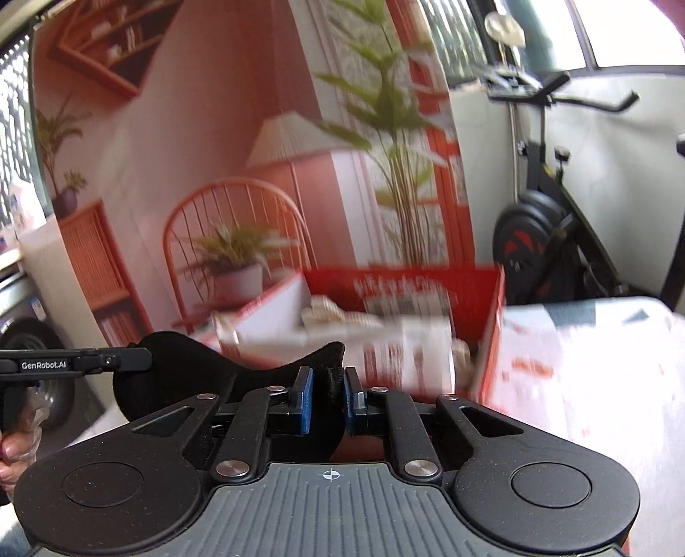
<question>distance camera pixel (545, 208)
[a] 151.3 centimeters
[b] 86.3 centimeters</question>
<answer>[b]</answer>
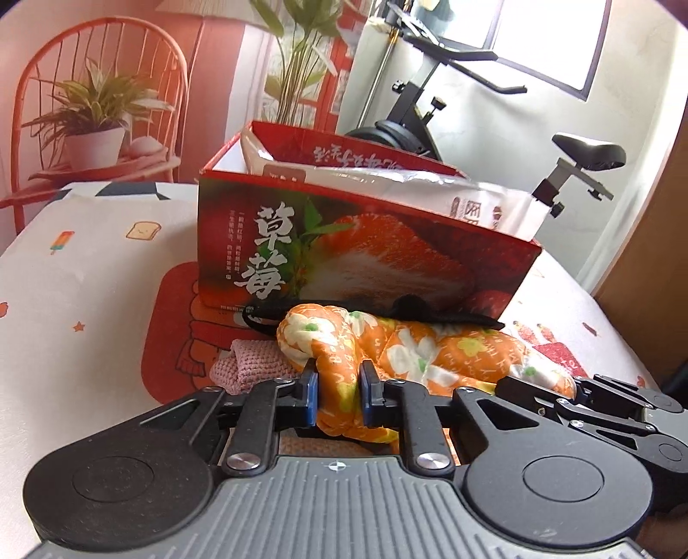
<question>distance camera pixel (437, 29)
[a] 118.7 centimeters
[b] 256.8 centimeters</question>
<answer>[a]</answer>
